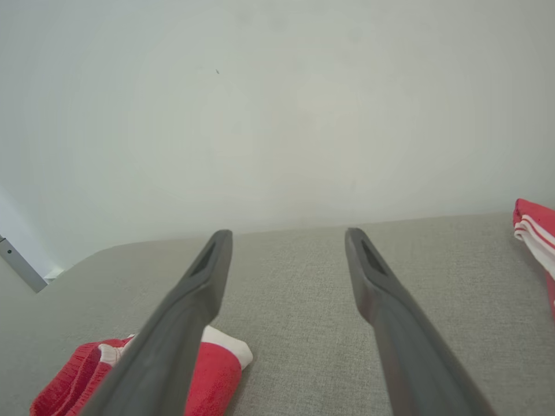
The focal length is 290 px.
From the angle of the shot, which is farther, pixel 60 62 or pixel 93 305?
pixel 60 62

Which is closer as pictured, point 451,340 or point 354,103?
point 451,340

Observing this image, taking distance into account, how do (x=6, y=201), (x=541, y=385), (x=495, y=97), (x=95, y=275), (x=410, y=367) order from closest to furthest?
(x=410, y=367), (x=541, y=385), (x=495, y=97), (x=95, y=275), (x=6, y=201)

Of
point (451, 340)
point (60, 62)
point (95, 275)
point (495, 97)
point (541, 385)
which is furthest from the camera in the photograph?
point (60, 62)

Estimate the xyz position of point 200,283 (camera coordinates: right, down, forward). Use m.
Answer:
(-0.022, 0.022, 0.083)

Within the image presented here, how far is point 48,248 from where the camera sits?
1.03 meters

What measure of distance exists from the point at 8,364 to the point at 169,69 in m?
0.51

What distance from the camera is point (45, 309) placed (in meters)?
0.45

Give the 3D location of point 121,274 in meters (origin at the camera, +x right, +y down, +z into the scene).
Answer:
(-0.252, 0.108, 0.470)

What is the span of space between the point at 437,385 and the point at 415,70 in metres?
0.46

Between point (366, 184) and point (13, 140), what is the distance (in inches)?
37.04

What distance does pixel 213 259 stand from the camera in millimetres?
93

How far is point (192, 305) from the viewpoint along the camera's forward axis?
0.08 meters

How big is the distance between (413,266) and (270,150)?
352 mm

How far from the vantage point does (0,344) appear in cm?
40.3

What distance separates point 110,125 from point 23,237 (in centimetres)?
72.8

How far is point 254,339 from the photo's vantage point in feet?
0.84

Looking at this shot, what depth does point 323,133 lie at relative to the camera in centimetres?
49.9

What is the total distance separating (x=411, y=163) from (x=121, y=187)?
2.206 ft

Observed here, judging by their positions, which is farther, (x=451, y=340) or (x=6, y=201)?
(x=6, y=201)

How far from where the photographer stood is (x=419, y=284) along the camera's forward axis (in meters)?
0.25

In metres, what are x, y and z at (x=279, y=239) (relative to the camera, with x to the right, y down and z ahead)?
(0.004, 0.047, 0.421)

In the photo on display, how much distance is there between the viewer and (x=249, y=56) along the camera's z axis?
0.49 meters
